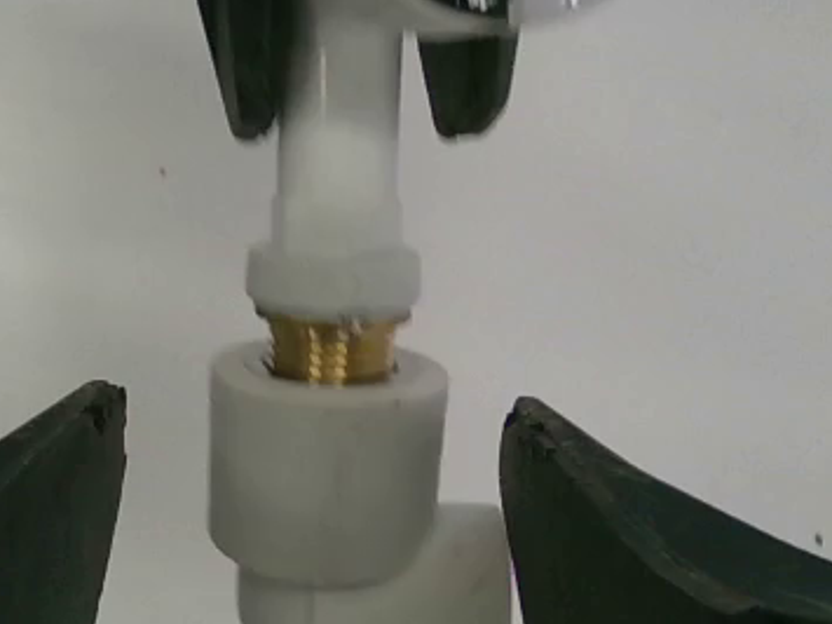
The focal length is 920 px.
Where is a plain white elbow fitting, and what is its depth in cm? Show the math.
Location: (322, 470)
Endpoints: (212, 461), (436, 472)
Apparent size = √((436 - 212)² + (472 - 461)²) = 224 px
Actual size ≈ 3.5 cm
Distance from the camera = focal length · actual size / apparent size = 920 · 3.5 / 224 = 14.4 cm
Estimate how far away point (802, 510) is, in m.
0.539
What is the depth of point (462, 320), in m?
0.462
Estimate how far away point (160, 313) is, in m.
0.409
